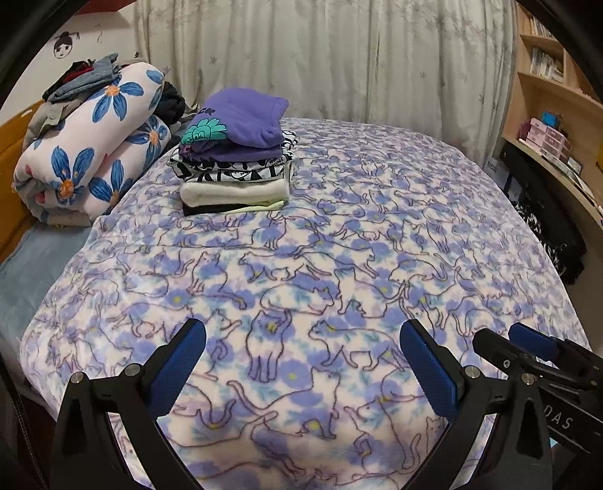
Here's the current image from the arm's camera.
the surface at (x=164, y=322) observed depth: 31.1 cm
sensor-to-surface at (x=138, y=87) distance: 49.1 cm
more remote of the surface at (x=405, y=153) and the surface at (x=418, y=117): The surface at (x=418, y=117)
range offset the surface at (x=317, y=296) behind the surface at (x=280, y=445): 17.8 cm
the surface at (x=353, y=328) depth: 33.2 cm
